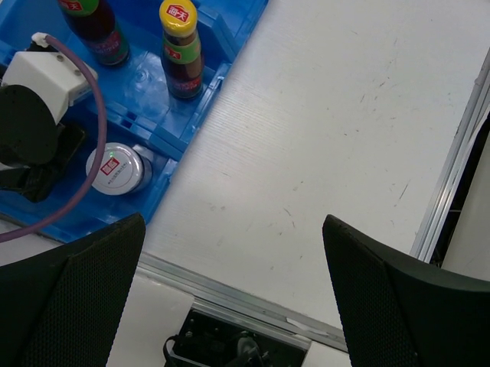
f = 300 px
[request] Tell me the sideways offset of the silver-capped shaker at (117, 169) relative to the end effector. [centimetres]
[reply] Left: 14.2 cm
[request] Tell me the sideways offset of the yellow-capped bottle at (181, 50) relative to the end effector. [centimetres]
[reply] Left: 6.0 cm
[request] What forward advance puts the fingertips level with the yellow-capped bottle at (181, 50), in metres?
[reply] About 0.218 m
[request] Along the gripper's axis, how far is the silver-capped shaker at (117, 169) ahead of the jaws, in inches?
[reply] About 6.0 in
